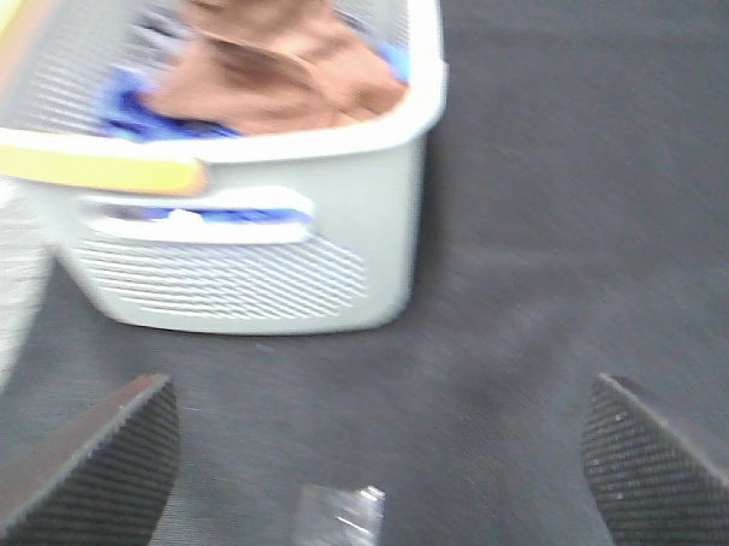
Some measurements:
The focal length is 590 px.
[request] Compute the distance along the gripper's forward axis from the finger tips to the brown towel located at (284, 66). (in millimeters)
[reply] Something like 395 mm.
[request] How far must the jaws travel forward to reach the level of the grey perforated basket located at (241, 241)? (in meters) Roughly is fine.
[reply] About 0.21 m.
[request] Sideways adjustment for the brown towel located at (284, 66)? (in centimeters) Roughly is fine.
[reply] It comes to 7 cm left.
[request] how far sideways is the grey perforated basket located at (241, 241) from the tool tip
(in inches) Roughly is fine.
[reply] Around 3 in left.
